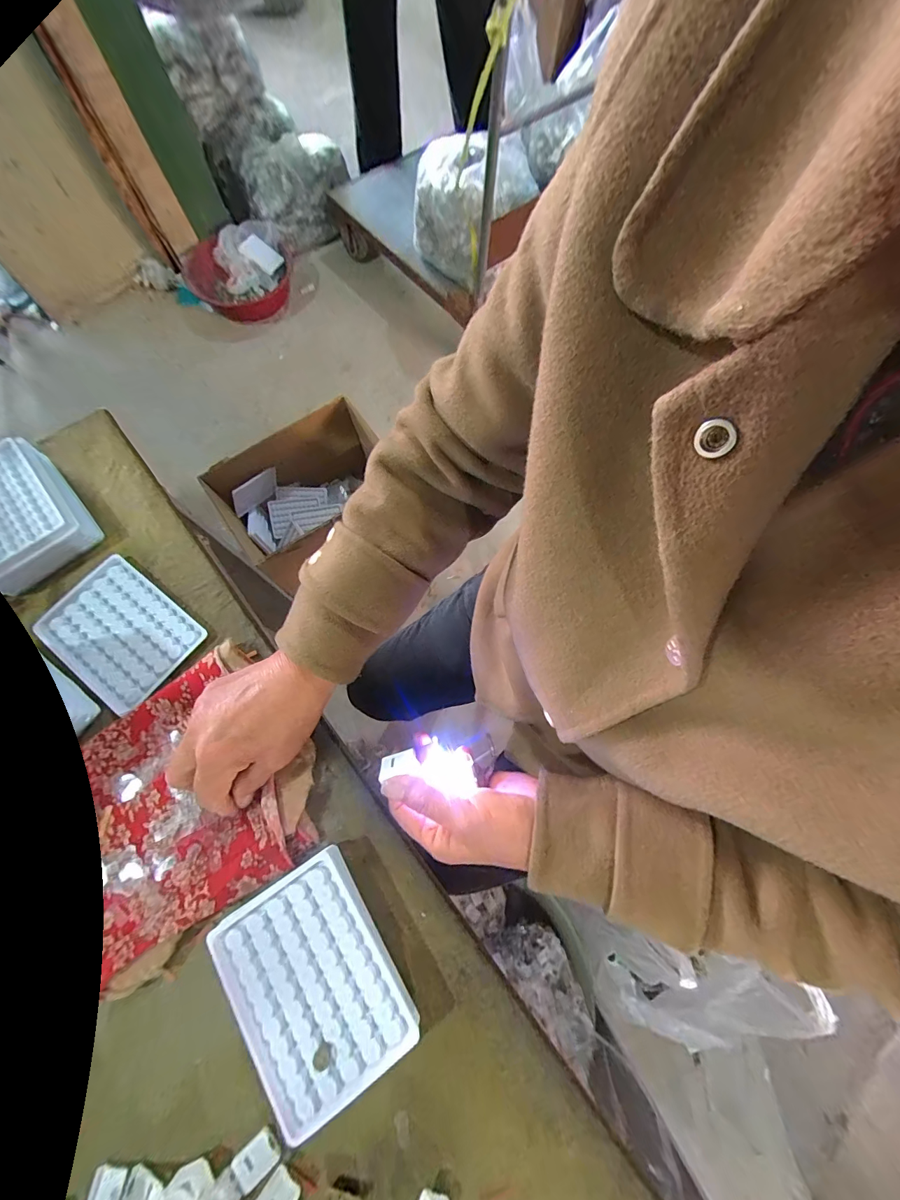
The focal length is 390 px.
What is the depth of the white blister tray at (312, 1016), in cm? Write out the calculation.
Edge pixels: (262, 891), (362, 1095)
True span ~ 15.7 cm
Span in the image = sqrt((362 - 262)**2 + (1095 - 891)**2) = 227 px
Depth = focal length * true span / span in the image = 390 * 15.7 / 227 = 27.0 cm
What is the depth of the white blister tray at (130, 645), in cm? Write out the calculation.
Edge pixels: (75, 586), (168, 679)
True span ~ 11.8 cm
Span in the image = sqrt((168 - 75)**2 + (679 - 586)**2) = 132 px
Depth = focal length * true span / span in the image = 390 * 11.8 / 132 = 34.9 cm
